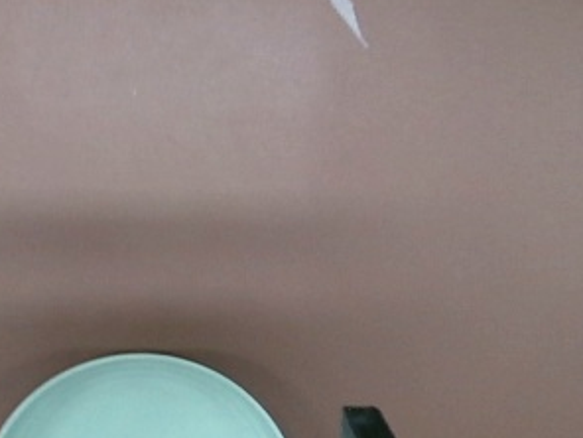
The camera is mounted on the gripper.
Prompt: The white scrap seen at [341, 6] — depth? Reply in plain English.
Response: The estimated depth of the white scrap seen at [341, 6] from the camera is 48.4 centimeters.

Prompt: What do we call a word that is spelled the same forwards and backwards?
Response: It is called a palindrome.

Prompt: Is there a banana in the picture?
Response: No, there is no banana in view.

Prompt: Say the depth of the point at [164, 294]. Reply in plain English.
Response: The camera is separated from the point at [164, 294] by 48.7 centimeters.

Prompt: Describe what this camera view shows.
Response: A plain brownish surface fills most of the view, with part of a round, pale green dish-like object at the bottom left. A small pale pointed shape enters from the top edge. A dark piece, probably part of the gripper, pokes in at the bottom.

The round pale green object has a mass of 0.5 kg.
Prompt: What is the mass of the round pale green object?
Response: 0.5 kg

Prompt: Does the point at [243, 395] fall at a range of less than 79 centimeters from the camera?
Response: Yes

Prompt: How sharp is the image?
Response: It is somewhat soft and grainy, without much fine detail.

